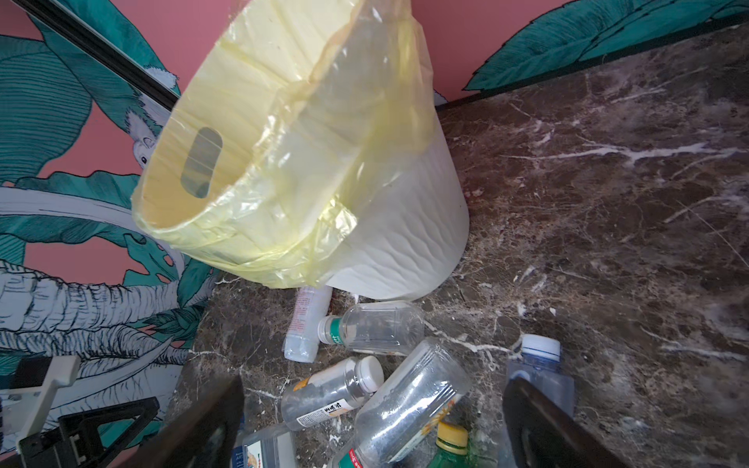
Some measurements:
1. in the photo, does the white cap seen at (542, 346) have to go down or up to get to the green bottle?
down
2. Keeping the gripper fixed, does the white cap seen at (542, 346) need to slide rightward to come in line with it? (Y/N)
N
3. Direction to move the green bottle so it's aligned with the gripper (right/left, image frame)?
left
